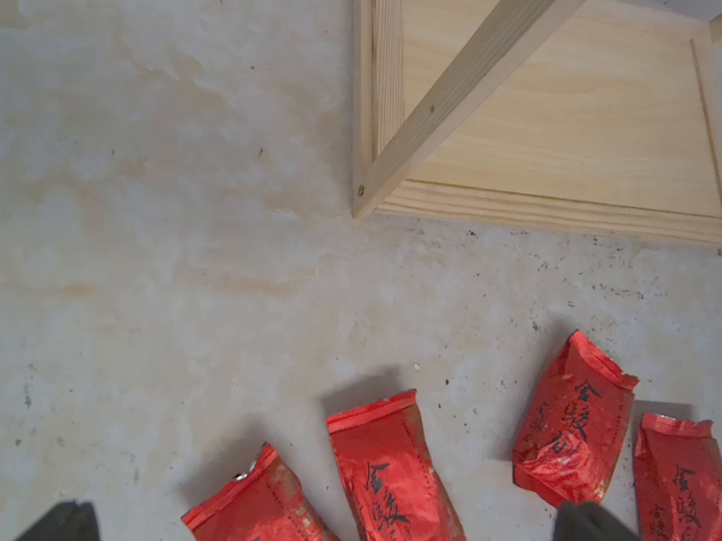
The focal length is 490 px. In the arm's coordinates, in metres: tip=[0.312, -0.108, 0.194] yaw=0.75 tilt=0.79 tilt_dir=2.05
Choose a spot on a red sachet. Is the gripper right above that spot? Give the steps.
Red sachet: at (409, 527)
Spot straight below the gripper: (225, 435)
Offset right in the image: about 0.097 m
Offset up in the image: about -0.043 m
Image right, in the arm's axes = (cos(yaw), sin(yaw)) = (cos(0.75), sin(0.75)) = (0.732, 0.682)
Image up, in the arm's axes = (-sin(yaw), cos(yaw)) = (-0.682, 0.732)
Move = offset right * image right + offset up * image up = 0.097 * (0.732, 0.682) + (-0.043) * (-0.682, 0.732) = (0.100, 0.035) m
New position = tip + move = (0.312, -0.108) + (0.100, 0.035) = (0.412, -0.073) m
Length of the move = sqrt(0.100^2 + 0.035^2) = 0.106 m
Lined up (within 0.02 m)? 0.106 >= 0.02, so no
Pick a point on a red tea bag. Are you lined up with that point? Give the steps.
Red tea bag: at (687, 509)
Spot straight below the gripper: (225, 435)
Offset right in the image: about 0.273 m
Offset up in the image: about -0.041 m
Image right, in the arm's axes = (cos(yaw), sin(yaw)) = (cos(0.75), sin(0.75)) = (0.732, 0.682)
Image up, in the arm's axes = (-sin(yaw), cos(yaw)) = (-0.682, 0.732)
Move = offset right * image right + offset up * image up = 0.273 * (0.732, 0.682) + (-0.041) * (-0.682, 0.732) = (0.228, 0.156) m
New position = tip + move = (0.312, -0.108) + (0.228, 0.156) = (0.540, 0.048) m
Length of the move = sqrt(0.228^2 + 0.156^2) = 0.276 m
Lined up (within 0.02 m)? 0.276 >= 0.02, so no
